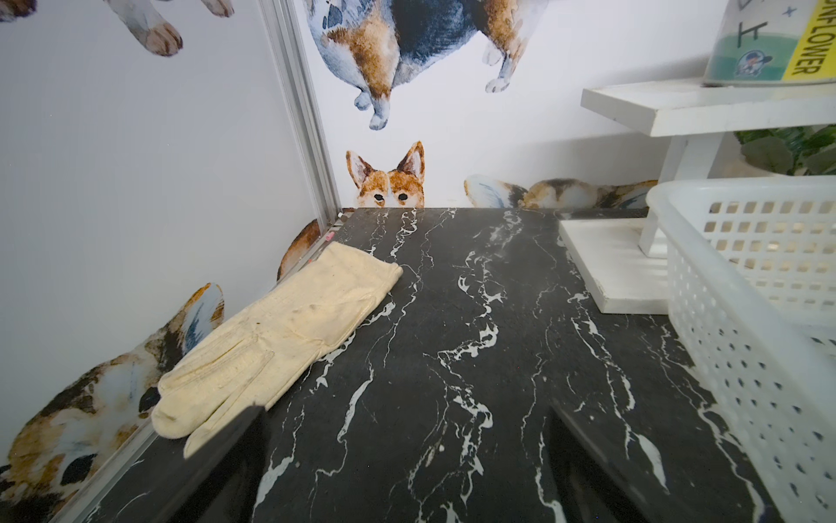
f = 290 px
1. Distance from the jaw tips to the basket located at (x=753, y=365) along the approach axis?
3.8 cm.
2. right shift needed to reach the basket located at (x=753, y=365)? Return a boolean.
True
